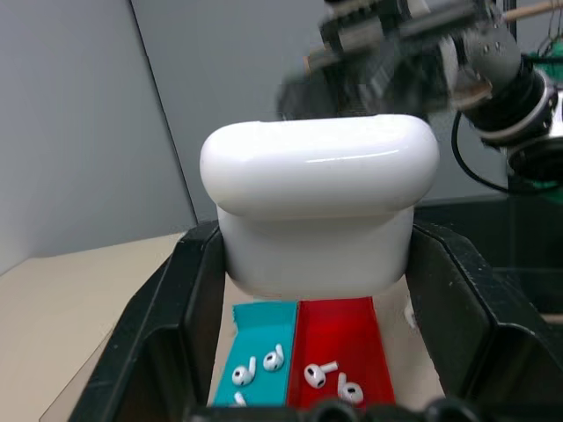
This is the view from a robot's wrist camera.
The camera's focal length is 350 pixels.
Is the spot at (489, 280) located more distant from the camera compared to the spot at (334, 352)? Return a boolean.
False

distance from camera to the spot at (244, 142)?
7.1 centimetres.

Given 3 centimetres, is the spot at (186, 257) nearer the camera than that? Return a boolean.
False

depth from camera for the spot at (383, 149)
6.9 centimetres, roughly.

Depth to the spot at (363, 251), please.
About 8.6 centimetres from the camera.

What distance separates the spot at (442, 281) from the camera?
I'd say 7.4 centimetres.

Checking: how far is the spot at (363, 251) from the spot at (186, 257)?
About 4.2 centimetres apart.

